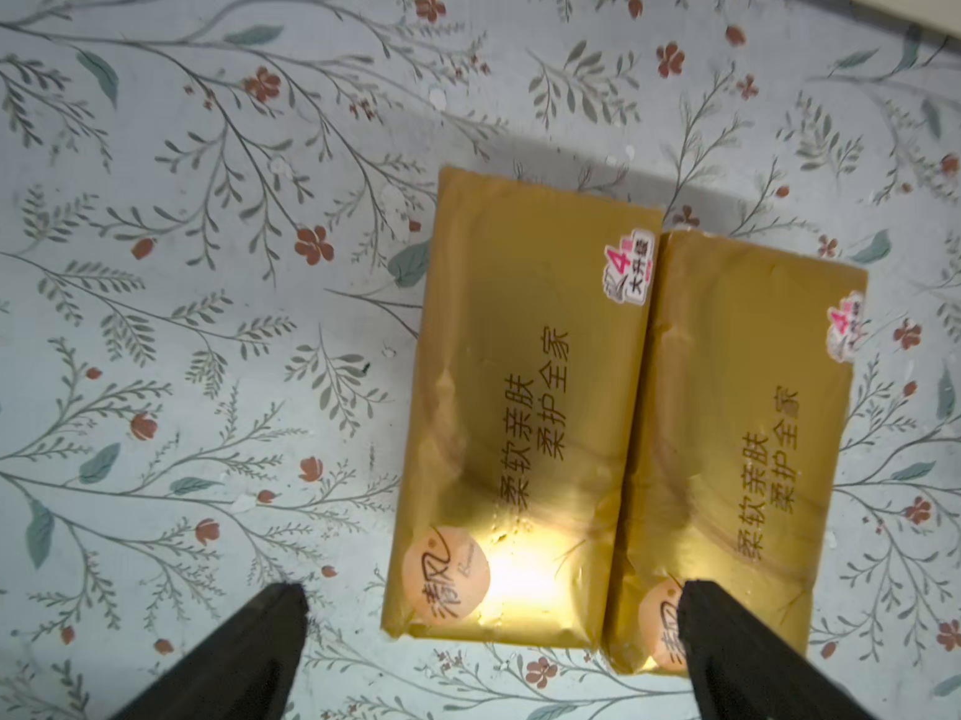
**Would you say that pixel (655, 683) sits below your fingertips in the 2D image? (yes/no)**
yes

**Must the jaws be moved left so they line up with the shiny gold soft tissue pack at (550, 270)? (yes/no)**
no

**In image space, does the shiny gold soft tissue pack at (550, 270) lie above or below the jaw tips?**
above

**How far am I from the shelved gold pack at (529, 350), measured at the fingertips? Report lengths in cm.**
about 7.2 centimetres

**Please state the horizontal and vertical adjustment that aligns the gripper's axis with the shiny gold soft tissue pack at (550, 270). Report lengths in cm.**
right by 1.6 centimetres, up by 5.2 centimetres

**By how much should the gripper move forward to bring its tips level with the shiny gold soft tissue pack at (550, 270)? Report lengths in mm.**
about 78 millimetres

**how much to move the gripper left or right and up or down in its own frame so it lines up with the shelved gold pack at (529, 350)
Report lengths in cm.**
right by 0.9 centimetres, up by 3.0 centimetres

